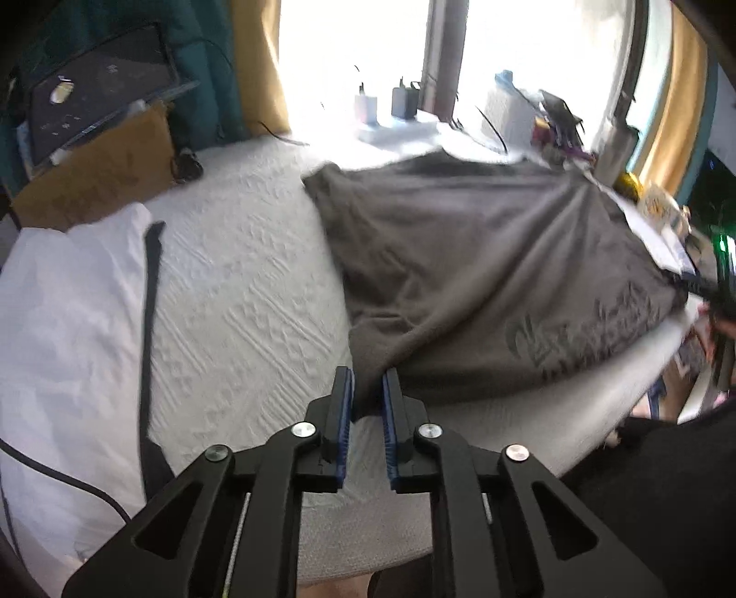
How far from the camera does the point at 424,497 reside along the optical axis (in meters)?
0.13

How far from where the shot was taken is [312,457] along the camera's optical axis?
68 millimetres

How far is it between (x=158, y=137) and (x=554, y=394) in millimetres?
490

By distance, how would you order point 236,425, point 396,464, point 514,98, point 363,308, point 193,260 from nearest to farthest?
point 396,464
point 236,425
point 363,308
point 193,260
point 514,98

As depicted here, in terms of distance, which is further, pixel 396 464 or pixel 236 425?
pixel 236 425

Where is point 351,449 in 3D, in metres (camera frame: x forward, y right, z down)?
(0.144, -0.009, 0.079)

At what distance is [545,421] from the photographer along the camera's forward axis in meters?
0.15

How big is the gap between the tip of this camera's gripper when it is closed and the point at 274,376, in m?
0.07

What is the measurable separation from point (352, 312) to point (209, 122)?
16.33 inches

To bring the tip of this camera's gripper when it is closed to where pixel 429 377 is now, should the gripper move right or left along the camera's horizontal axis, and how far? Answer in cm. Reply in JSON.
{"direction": "right", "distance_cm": 3.7}

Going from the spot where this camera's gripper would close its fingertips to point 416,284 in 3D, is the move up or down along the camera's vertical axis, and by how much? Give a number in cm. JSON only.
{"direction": "up", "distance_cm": 5.2}

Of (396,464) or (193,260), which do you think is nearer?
(396,464)

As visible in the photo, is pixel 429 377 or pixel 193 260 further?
pixel 193 260

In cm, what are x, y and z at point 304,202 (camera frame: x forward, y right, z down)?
(27.8, -6.6, -11.3)

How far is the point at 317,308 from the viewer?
0.20 meters

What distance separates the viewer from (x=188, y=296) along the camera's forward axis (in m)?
0.20

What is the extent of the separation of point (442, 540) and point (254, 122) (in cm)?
53.0

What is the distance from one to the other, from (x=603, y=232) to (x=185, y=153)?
0.62m

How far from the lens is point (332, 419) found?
0.266ft

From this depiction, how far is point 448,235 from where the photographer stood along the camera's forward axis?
0.25 m

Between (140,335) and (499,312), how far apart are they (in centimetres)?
27.4

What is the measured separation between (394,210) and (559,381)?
0.21 m

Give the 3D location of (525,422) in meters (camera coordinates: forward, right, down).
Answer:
(0.153, 0.104, 0.074)

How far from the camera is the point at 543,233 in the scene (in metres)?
0.26

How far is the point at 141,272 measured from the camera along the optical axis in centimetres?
18.7

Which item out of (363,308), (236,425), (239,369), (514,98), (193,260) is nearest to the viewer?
(236,425)

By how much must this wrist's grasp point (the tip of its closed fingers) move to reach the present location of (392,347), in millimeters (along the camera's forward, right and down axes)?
(29, 15, -13)
